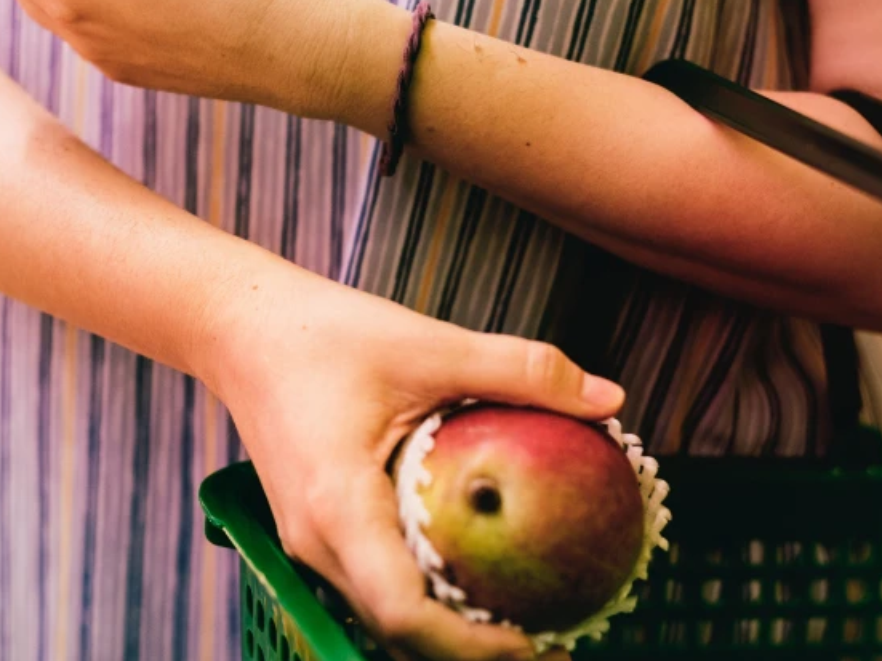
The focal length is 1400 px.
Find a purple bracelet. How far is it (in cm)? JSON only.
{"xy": [404, 92], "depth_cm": 49.3}
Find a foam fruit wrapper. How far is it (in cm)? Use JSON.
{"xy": [458, 599], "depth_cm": 42.6}
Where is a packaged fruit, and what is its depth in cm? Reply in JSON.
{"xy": [532, 516], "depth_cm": 41.6}
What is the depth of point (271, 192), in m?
0.618
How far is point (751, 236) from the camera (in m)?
0.513
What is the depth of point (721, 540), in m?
0.555
